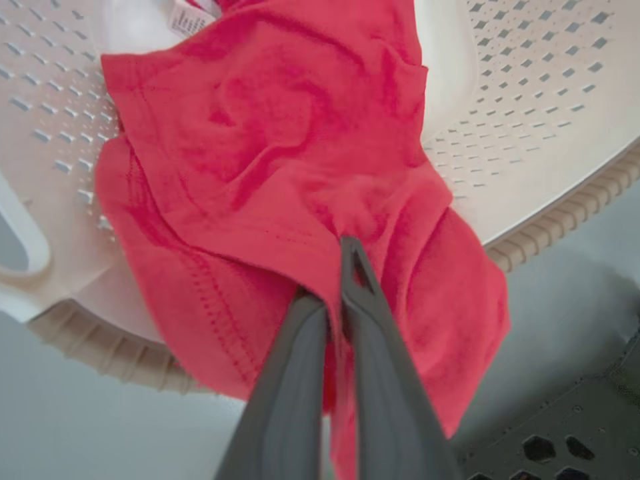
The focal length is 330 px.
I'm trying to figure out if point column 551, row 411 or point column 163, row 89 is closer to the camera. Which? Point column 163, row 89.
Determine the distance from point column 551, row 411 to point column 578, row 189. About 272 millimeters.
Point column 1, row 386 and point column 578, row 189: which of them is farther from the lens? Point column 1, row 386.
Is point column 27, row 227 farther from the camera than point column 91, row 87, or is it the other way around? Point column 91, row 87.
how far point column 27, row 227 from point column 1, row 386 About 200 millimeters.
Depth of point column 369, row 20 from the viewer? About 174 millimeters.
